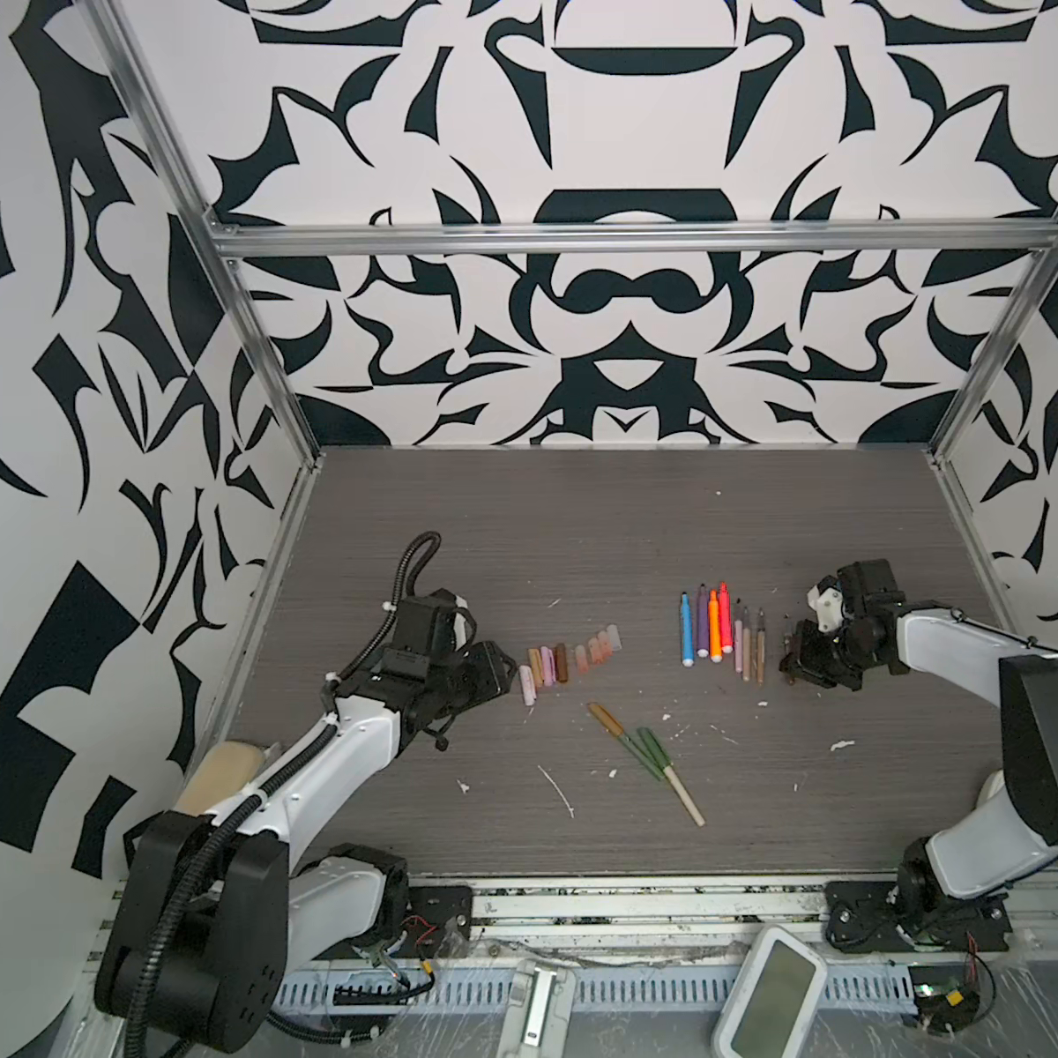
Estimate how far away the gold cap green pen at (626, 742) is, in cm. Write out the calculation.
Opposite edges: (589, 704), (664, 779)
True size ≈ 13.5 cm
Size in pixels = sqrt((664 - 589)^2 + (779 - 704)^2) = 106 px
Focal length ≈ 670 px
Distance from the camera = focal length * true size / size in pixels = 670 * 13.5 / 106 = 85.3 cm
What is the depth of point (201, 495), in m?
0.956
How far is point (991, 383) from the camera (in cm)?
112.8
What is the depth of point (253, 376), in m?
1.104
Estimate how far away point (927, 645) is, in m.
0.652
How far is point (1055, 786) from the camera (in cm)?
46.1
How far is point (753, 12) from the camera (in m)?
0.761
